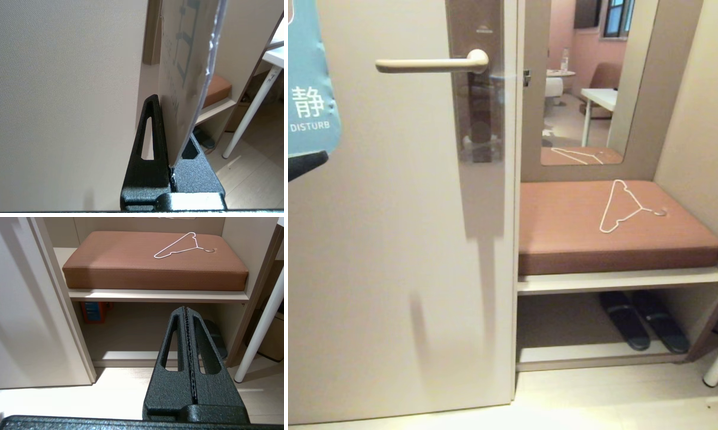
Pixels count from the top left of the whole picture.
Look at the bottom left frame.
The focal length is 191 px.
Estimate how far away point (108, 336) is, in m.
1.044
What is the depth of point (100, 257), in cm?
72.7
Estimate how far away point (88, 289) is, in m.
0.724
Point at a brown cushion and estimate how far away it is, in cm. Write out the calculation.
Position in the image: (153, 264)
Edge pixels: (67, 259), (242, 262)
Apparent size = sqrt((242 - 67)^2 + (262 - 259)^2) = 175 px
Physical size ≈ 67.1 cm
Distance = focal length * physical size / apparent size = 191 * 67.1 / 175 = 73.2 cm
